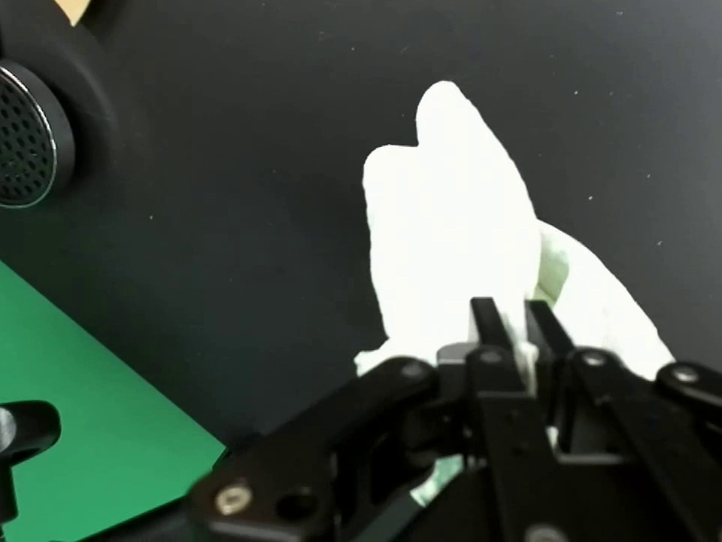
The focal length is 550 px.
The spot at pixel <601, 129> and the spot at pixel <304, 231>: which of them is farther from the lens?
Options: the spot at pixel <304, 231> | the spot at pixel <601, 129>
the spot at pixel <304, 231>

distance from the spot at pixel <295, 65> to the spot at pixel <601, 129>?
Options: 0.077 meters | 0.170 meters
0.170 meters

Distance of the spot at pixel <539, 354> from the lens?
Options: 0.144 meters | 0.039 meters | 0.075 meters
0.144 meters

